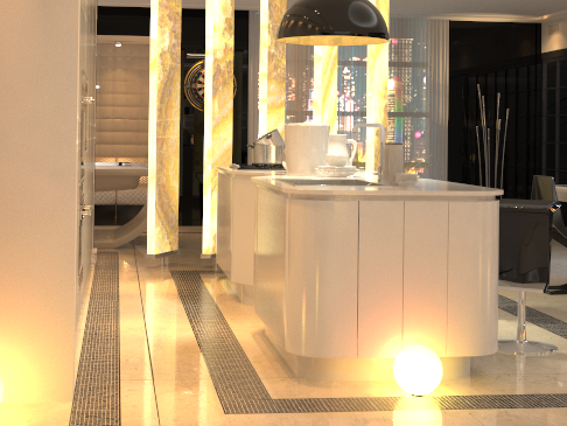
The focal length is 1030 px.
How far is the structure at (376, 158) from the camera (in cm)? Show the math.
Endpoints: (371, 122), (370, 180)
Real span ≈ 29.9 cm
Span in the image = √((371 - 370)² + (180 - 122)²) = 58 px
Depth = focal length × real span / span in the image = 1030 × 29.9 / 58 = 531.0 cm
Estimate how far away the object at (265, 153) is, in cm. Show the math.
Endpoints: (248, 155), (284, 155)
Real span ≈ 26.7 cm
Span in the image = 284 - 248 = 36 px
Depth = focal length × real span / span in the image = 1030 × 26.7 / 36 = 763.9 cm
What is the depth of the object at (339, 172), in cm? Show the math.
Endpoints: (315, 171), (357, 172)
Real span ≈ 25.0 cm
Span in the image = √((357 - 315)² + (172 - 171)²) = 42 px
Depth = focal length × real span / span in the image = 1030 × 25.0 / 42 = 613.1 cm
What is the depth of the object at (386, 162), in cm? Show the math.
Endpoints: (389, 143), (388, 184)
Real span ≈ 20.9 cm
Span in the image = √((389 - 388)² + (184 - 143)²) = 41 px
Depth = focal length × real span / span in the image = 1030 × 20.9 / 41 = 525.0 cm
